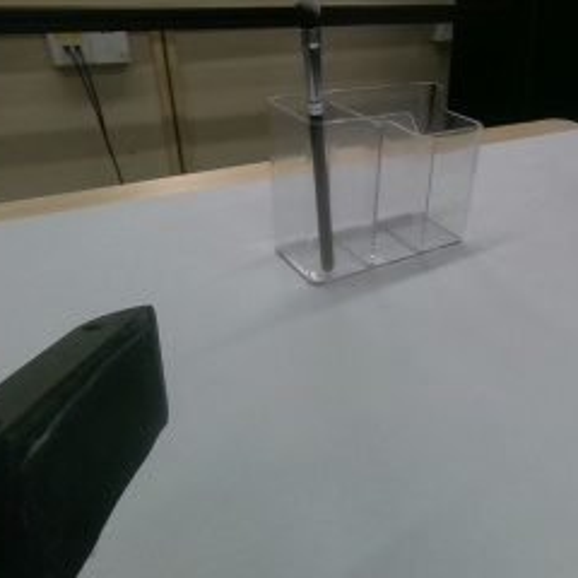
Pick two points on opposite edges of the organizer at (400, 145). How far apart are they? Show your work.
Real span ≈ 13.1 cm
Opposite edges: (274, 191), (473, 174)
Span in pixels = √((473 − 274)² + (191 − 174)²) = 200 px
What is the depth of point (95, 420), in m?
0.068
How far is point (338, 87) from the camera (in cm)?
167.9
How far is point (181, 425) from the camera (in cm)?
22.6
